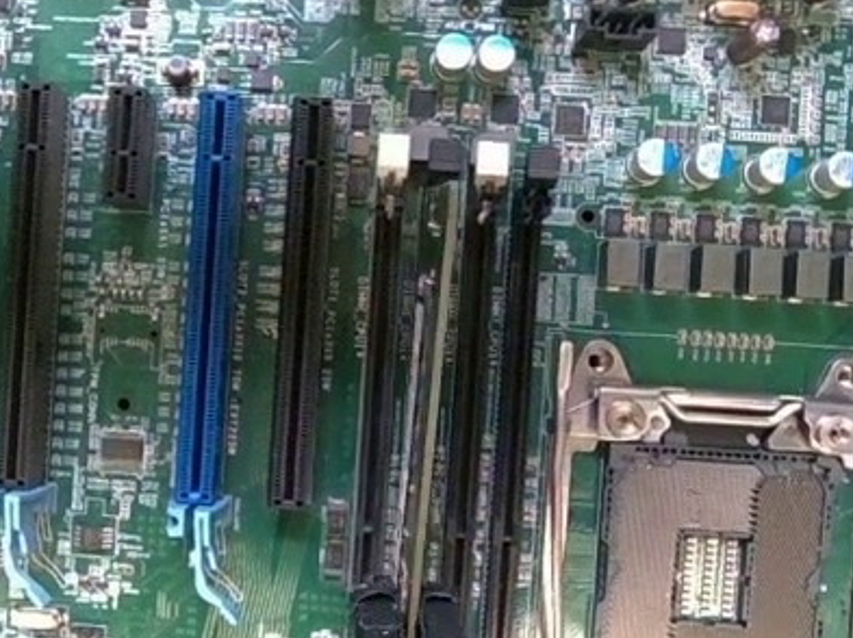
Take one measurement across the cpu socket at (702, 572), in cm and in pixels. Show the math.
True size: about 4.7 cm
Edges: (607, 566), (815, 580)
Size in the image = sqrt((815 - 607)^2 + (580 - 566)^2) = 208 px
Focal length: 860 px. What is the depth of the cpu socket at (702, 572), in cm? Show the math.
Depth = focal length * true size / size in the image = 860 * 4.7 / 208 = 19.4 cm
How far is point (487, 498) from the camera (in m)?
0.192
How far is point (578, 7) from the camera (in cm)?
19.2
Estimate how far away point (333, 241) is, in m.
0.194
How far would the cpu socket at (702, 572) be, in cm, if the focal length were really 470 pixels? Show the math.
Depth = focal length * true size / size in the image = 470 * 4.7 / 208 = 10.6 cm
